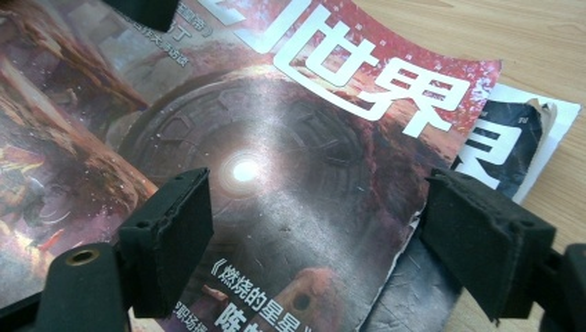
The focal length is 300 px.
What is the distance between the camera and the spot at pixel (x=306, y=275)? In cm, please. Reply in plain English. It's 8.7 cm away.
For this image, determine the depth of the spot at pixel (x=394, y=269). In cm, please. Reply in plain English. Roughly 8.6 cm.
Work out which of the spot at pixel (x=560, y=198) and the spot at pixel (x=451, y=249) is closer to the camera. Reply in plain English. Looks like the spot at pixel (x=451, y=249).
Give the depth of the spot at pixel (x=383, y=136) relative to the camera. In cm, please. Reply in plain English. Around 10.3 cm.
